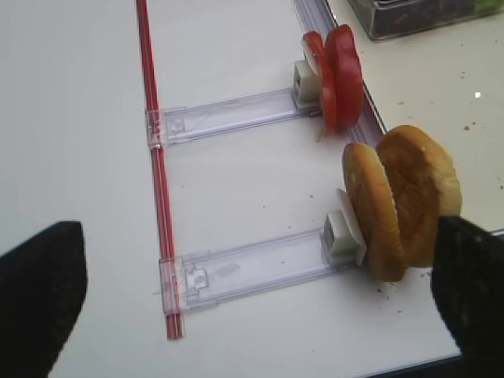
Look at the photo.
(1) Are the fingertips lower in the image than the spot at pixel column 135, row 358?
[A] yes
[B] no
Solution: [B] no
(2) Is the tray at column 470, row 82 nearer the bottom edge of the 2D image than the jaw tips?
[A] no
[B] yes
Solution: [A] no
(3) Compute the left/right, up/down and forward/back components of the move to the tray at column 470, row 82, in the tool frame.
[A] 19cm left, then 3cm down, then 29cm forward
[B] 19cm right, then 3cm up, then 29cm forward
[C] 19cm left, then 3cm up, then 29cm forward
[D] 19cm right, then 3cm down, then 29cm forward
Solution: [D] 19cm right, then 3cm down, then 29cm forward
